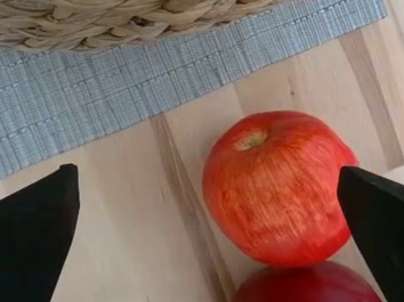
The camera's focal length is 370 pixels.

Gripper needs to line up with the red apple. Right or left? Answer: Right.
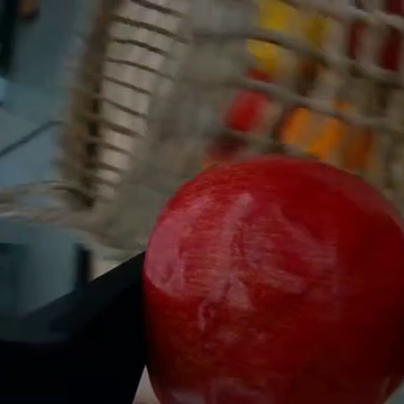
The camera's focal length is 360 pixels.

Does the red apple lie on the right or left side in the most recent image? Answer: Right.
